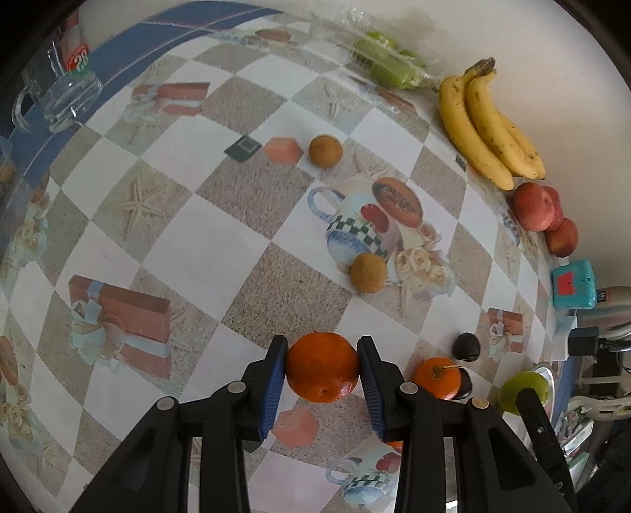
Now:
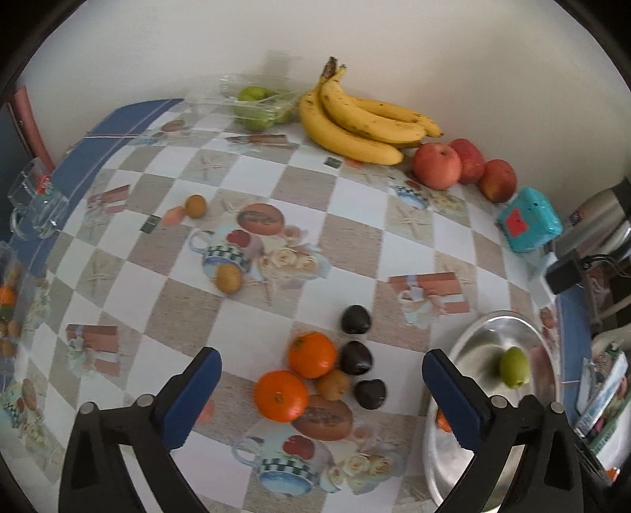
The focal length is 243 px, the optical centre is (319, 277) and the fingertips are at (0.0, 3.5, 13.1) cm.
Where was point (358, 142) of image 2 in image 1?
[489, 156]
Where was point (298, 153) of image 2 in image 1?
[431, 135]
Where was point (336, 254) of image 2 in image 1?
[460, 272]
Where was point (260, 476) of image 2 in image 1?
[345, 492]
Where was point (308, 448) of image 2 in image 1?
[395, 463]
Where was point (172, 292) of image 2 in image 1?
[277, 267]
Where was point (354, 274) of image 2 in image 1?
[469, 297]
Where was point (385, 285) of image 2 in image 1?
[485, 316]
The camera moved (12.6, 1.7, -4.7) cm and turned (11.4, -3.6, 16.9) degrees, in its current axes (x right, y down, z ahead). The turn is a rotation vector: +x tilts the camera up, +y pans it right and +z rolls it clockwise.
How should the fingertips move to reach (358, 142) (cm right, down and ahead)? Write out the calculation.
In image 1: (489, 156)
Lens distortion: too large to triangulate
Depth by eye ≈ 28.4 cm
Right of the camera ≈ 5.1 cm
Down from the camera ≈ -18.1 cm
Offset = (right, down, depth) − fingertips = (5.1, -18.1, 28.4) − (0.0, 3.5, 13.1) = (5.1, -21.6, 15.3) cm
Is that point where the fingertips would close? no
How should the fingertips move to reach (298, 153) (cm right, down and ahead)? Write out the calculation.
In image 1: (431, 135)
Lens distortion: too large to triangulate
Depth by eye ≈ 29.6 cm
Right of the camera ≈ -2.9 cm
Down from the camera ≈ -16.8 cm
Offset = (right, down, depth) − fingertips = (-2.9, -16.8, 29.6) − (0.0, 3.5, 13.1) = (-2.9, -20.3, 16.5) cm
Is that point where the fingertips would close? no
